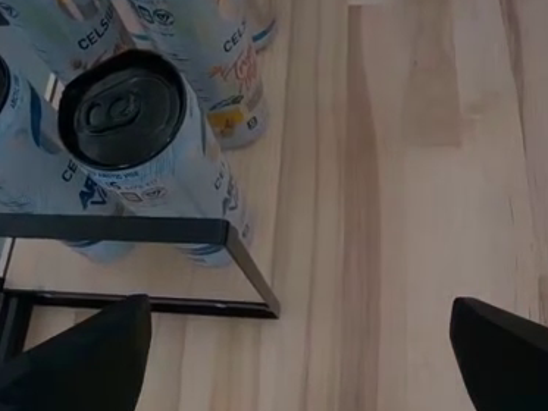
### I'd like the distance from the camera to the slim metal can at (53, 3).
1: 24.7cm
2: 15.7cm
1

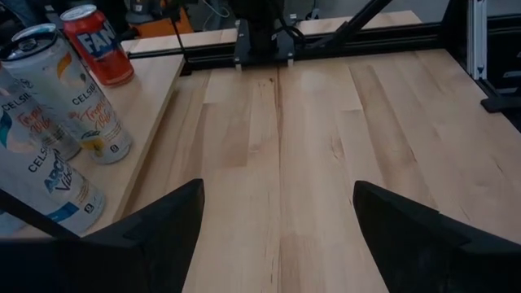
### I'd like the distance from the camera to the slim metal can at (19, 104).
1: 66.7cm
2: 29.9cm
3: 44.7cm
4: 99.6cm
2

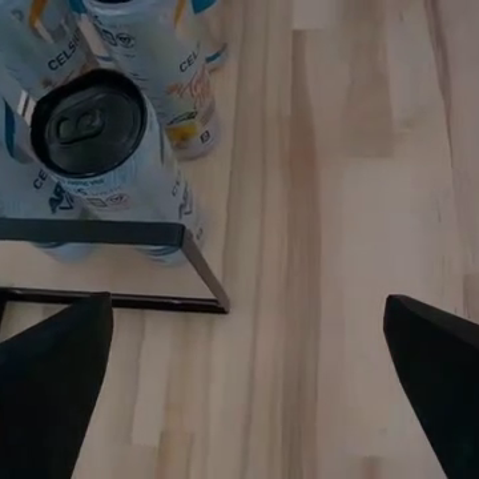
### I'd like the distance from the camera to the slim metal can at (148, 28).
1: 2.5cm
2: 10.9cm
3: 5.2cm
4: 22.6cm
4

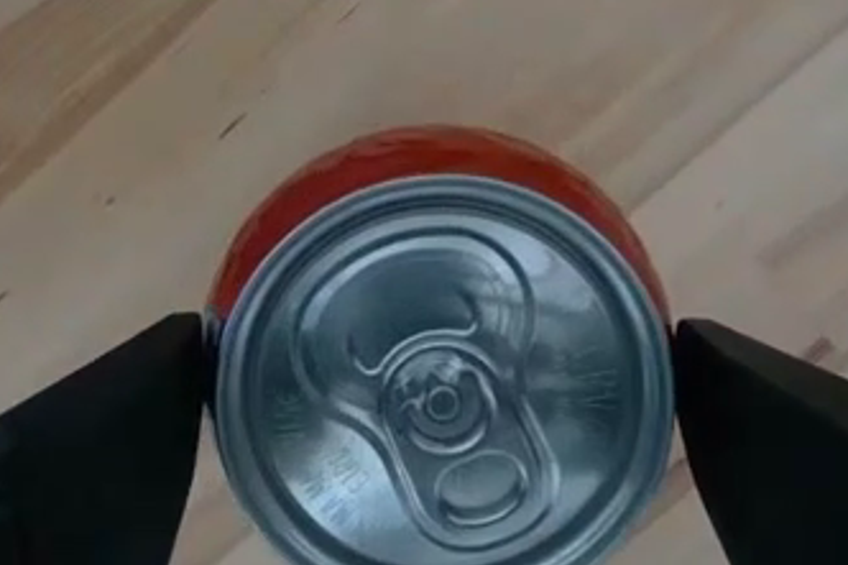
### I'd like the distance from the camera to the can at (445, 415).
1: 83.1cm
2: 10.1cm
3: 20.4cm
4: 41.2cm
2

